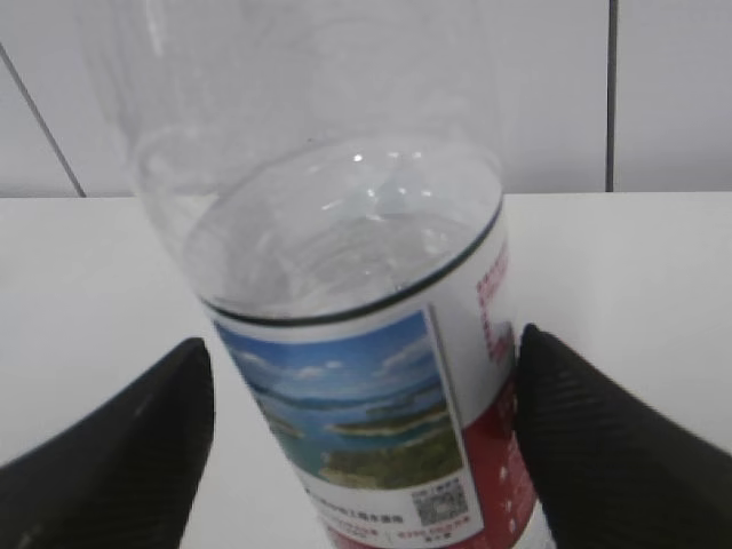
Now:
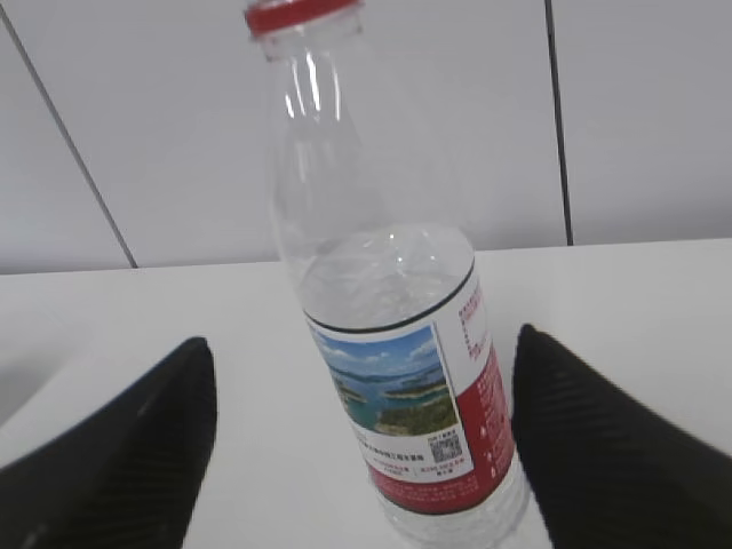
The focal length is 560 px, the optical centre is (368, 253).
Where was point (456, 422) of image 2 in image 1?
[461, 467]
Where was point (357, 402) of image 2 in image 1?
[289, 435]
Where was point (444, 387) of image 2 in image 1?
[443, 414]
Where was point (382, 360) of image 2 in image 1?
[331, 373]
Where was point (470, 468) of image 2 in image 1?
[479, 528]
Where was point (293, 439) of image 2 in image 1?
[239, 432]
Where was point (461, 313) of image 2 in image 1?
[480, 287]
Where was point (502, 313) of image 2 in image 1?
[521, 275]
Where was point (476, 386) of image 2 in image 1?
[496, 406]
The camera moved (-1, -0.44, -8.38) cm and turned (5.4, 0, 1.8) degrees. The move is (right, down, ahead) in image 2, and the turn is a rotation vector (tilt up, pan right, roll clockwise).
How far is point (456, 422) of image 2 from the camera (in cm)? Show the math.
In image 1: (461, 467)
Lens distortion: small
Corrected for the turn = (461, 467) rotated by (-5.4, 0, -1.8) degrees = (473, 527)
Parallax in y = 527 - 422 = 105 px
Pixels from centre = 527 - 253 = 274 px
Depth = (focal length × move down - pixels from centre × move ahead) / parallax = (560 × (-0.44) - 274 × (-8.38)) / 105 = (-246.4 - (-2296.12)) / 105 = 2049.72 / 105 = 19.5 cm
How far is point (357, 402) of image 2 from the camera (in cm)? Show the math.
In image 1: (289, 435)
Lens distortion: small
Corrected for the turn = (289, 435) rotated by (-5.4, 0, -1.8) degrees = (293, 498)
Parallax in y = 498 - 402 = 96 px
Pixels from centre = 498 - 253 = 245 px
Depth = (focal length × move down - pixels from centre × move ahead) / parallax = (560 × (-0.44) - 245 × (-8.38)) / 96 = (-246.4 - (-2053.1)) / 96 = 1806.7 / 96 = 18.8 cm
